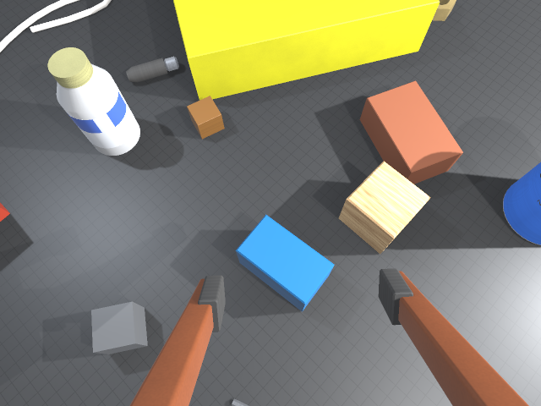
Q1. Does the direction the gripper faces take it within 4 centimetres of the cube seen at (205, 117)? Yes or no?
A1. No.

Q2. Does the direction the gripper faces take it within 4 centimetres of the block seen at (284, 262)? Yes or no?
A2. No.

